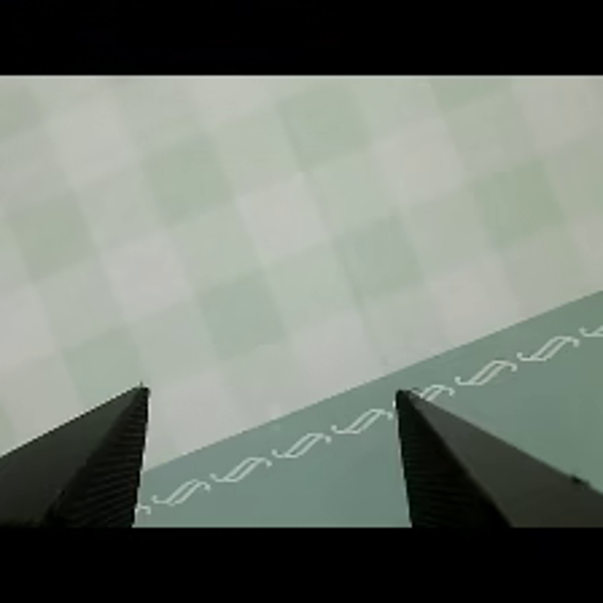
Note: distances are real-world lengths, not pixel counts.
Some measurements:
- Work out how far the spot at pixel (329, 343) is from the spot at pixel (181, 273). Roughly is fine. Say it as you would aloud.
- eighty-seven millimetres
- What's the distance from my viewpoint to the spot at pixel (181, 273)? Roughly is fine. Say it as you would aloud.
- three hundred forty-four millimetres
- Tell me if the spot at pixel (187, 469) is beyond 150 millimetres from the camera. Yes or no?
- yes
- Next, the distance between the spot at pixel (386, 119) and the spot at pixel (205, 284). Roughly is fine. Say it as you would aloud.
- one hundred twenty-eight millimetres
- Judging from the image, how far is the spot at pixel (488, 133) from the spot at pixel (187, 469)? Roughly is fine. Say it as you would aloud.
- two hundred thirty-nine millimetres
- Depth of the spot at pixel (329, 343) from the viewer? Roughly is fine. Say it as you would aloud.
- three hundred forty-two millimetres
